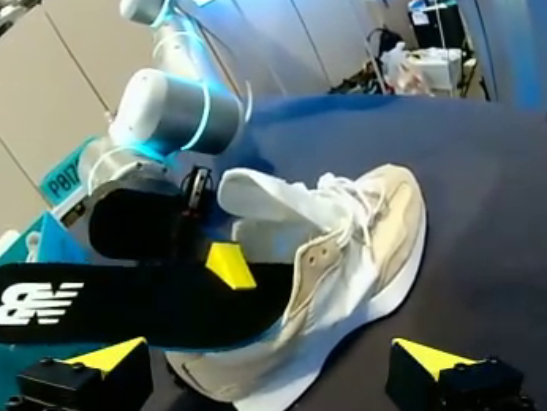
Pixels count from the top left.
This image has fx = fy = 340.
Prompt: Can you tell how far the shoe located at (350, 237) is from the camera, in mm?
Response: approx. 248 millimeters

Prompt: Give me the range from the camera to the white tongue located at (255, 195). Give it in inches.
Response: approx. 9.4 inches

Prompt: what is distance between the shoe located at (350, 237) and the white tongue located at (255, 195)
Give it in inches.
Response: approx. 3.1 inches

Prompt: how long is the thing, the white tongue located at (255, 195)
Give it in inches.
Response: approx. 3.6 inches

